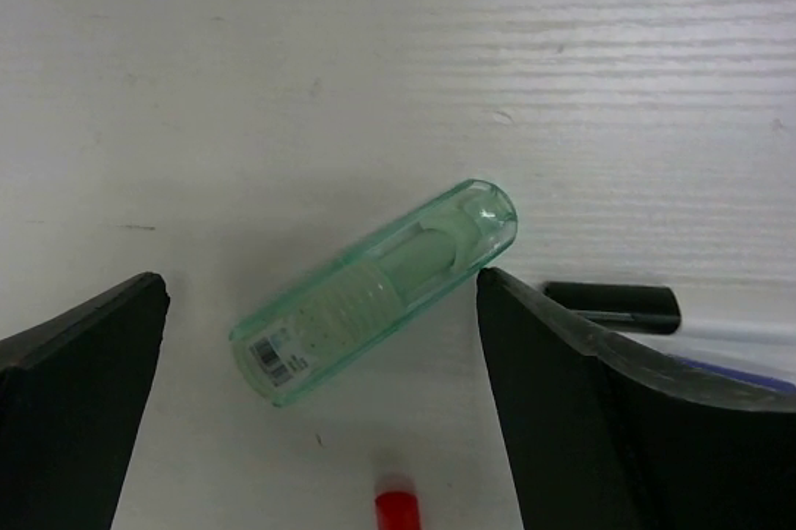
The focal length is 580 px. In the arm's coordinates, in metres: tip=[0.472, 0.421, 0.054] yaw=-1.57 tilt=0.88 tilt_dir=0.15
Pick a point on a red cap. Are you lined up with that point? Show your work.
Red cap: pixel (398, 507)
Going straight down, the gripper lands at: (331, 275)
Offset right in the image ≈ 0.018 m
Offset up in the image ≈ -0.067 m
Image right, in the arm's axes = (cos(yaw), sin(yaw)) = (cos(-1.57), sin(-1.57)) = (0.001, -1.000)
Image up, in the arm's axes = (-sin(yaw), cos(yaw)) = (1.000, 0.001)
Move = offset right · image right + offset up · image up = 0.018 · (0.001, -1.000) + (-0.067) · (1.000, 0.001) = (-0.067, -0.018) m
New position = tip + move = (0.472, 0.421) + (-0.067, -0.018) = (0.405, 0.403) m
Length of the move = √((-0.067)² + (-0.018)²) = 0.069 m
Lined up (within 0.02 m)? 0.069 ≥ 0.02, so no
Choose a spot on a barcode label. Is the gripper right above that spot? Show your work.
Barcode label: pixel (264, 350)
Going straight down, the gripper lands at: (331, 275)
Offset right in the image ≈ -0.021 m
Offset up in the image ≈ -0.022 m
Image right, in the arm's axes = (cos(yaw), sin(yaw)) = (cos(-1.57), sin(-1.57)) = (0.001, -1.000)
Image up, in the arm's axes = (-sin(yaw), cos(yaw)) = (1.000, 0.001)
Move = offset right · image right + offset up · image up = -0.021 · (0.001, -1.000) + (-0.022) · (1.000, 0.001) = (-0.022, 0.021) m
New position = tip + move = (0.472, 0.421) + (-0.022, 0.021) = (0.450, 0.442) m
Length of the move = √((-0.022)² + 0.021²) = 0.030 m
Lined up (within 0.02 m)? 0.030 ≥ 0.02, so no
